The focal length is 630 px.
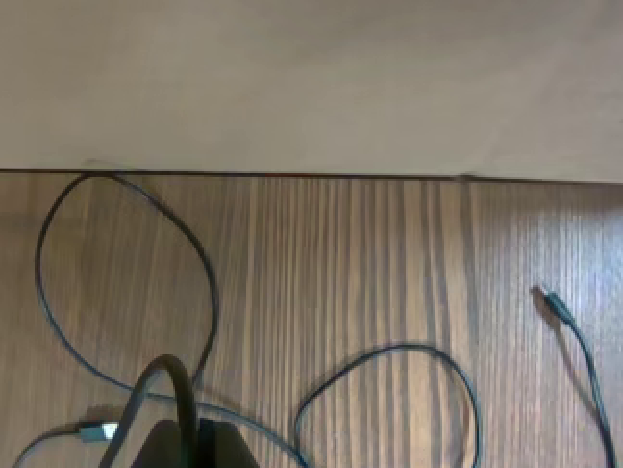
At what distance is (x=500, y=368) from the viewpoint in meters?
0.418

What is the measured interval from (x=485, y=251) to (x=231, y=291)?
167 millimetres

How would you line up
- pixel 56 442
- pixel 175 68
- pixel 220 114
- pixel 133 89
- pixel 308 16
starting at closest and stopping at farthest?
1. pixel 308 16
2. pixel 175 68
3. pixel 133 89
4. pixel 220 114
5. pixel 56 442

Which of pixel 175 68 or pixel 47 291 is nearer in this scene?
pixel 175 68

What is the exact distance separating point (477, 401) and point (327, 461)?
10.1 centimetres

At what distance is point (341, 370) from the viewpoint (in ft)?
1.371

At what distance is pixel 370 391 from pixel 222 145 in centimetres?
18.5

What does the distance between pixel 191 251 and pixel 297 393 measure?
0.120 m

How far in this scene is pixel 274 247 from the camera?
17.00 inches

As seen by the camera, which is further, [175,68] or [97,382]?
[97,382]

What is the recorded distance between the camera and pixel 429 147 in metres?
0.365

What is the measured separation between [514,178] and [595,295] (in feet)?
0.285

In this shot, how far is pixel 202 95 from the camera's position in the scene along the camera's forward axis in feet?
0.961

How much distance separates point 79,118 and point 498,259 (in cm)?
27.6

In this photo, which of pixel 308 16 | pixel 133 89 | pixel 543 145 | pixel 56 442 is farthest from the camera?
pixel 56 442

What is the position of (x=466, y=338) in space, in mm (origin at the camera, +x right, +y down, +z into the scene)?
(95, 66, 421)

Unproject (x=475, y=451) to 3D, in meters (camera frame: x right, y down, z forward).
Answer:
(0.098, 0.134, 0.410)

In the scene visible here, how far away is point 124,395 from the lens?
419 millimetres

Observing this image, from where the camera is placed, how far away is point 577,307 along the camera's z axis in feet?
1.388

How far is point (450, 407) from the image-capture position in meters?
0.415

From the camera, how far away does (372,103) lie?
301 millimetres

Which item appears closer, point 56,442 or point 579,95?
point 579,95

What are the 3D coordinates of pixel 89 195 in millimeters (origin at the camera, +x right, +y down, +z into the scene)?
(-164, -28, 440)
